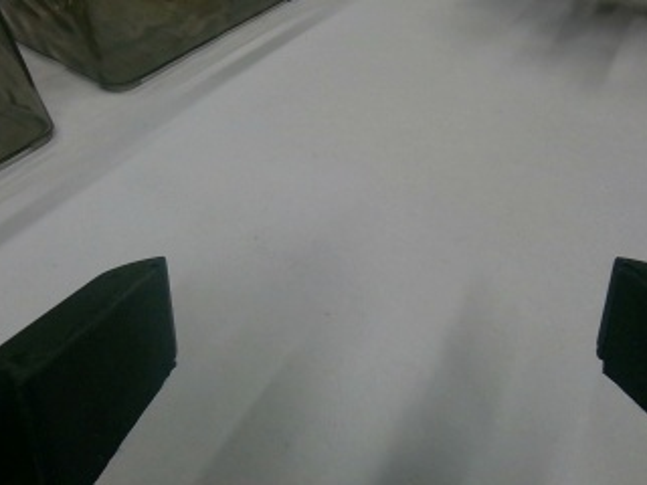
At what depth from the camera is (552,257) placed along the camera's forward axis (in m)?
0.165

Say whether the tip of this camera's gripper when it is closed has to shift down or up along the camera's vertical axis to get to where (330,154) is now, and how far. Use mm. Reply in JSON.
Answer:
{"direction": "up", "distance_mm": 46}

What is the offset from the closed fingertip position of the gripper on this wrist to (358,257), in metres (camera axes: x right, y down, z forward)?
(-0.002, -0.002, 0.046)

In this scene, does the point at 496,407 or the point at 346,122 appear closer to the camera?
the point at 496,407

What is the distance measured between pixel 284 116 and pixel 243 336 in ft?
0.368

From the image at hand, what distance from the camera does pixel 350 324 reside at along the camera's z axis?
14.2cm

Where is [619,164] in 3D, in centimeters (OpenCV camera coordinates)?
(14.4, -3.8, 20.5)

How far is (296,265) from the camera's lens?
0.154m

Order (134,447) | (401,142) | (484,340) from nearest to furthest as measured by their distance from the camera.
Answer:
(134,447) < (484,340) < (401,142)

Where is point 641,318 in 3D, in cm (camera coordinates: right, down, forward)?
(5.2, 1.2, 6.9)

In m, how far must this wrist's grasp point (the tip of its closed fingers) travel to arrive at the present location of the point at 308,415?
0.047

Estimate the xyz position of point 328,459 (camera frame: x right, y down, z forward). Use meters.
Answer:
(0.001, 0.058, 0.117)

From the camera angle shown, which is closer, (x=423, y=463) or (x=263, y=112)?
(x=423, y=463)

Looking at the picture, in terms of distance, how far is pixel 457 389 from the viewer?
0.429ft

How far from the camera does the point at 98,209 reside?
164mm

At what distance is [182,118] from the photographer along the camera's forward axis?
0.654 feet

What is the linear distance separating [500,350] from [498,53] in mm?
201

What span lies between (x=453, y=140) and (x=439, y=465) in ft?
0.471

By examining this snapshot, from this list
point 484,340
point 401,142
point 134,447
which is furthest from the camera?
point 401,142

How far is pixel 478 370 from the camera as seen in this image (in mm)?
135

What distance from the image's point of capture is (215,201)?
0.559ft

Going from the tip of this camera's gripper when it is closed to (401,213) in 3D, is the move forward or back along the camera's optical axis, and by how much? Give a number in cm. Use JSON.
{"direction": "forward", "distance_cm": 6.1}

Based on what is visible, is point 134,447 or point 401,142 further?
point 401,142

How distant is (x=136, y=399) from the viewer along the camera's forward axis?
0.077 m

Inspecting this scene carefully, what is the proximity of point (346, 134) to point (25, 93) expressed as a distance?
0.126 meters

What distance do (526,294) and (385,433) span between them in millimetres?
73
